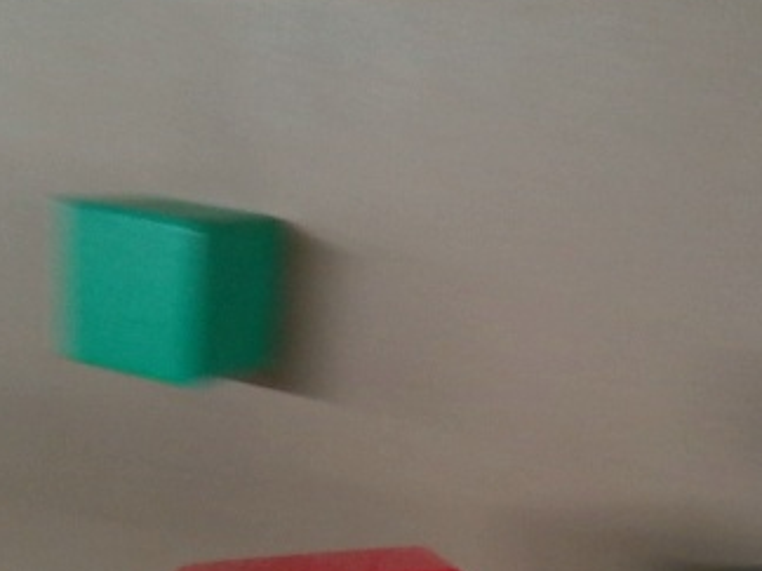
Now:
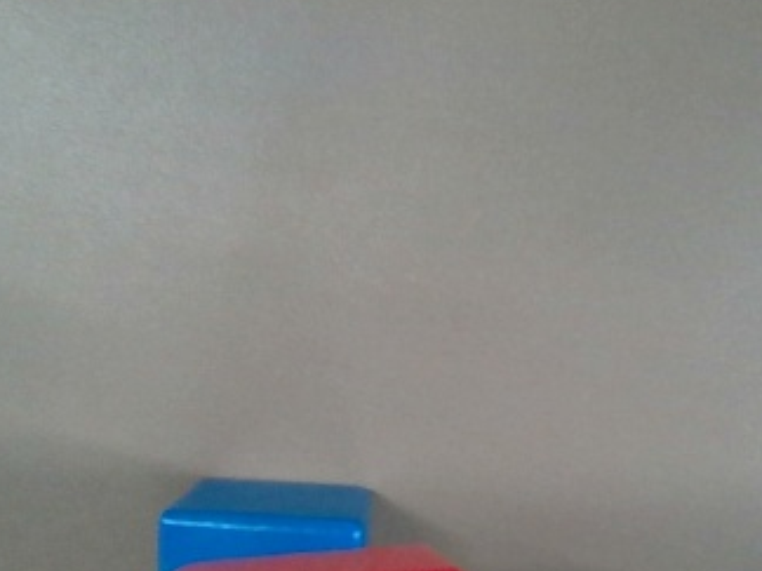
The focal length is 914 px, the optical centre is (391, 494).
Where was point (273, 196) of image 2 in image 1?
out of view
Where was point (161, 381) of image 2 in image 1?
[743, 477]
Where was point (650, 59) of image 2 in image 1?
out of view
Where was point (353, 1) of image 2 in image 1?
out of view
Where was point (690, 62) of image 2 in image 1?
out of view
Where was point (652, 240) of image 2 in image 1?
out of view
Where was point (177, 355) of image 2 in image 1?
out of view
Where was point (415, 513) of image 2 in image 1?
out of view
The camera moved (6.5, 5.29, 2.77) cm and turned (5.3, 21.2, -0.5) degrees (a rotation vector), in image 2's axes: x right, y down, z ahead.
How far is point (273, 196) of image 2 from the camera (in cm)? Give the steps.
Match in image 1: out of view, so can't triangulate
Depth by eye ≈ 24.7 cm
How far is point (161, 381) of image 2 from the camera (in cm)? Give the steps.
Match in image 1: (743, 477)
Lens distortion: small
With the camera's turn undone = (743, 477) rotated by (-5.3, -21.2, 0.5) degrees = (389, 562)
Shift in x = 389 − 161 = 228 px
Pixels from centre = 389 − 391 = -2 px
Depth = (focal length × move right − pixels from centre × move ahead) / shift = (914 × 6.5 − (-2) × 2.77) / 228 = (5941 − (-5.54)) / 228 = 5946.54 / 228 = 26.1 cm
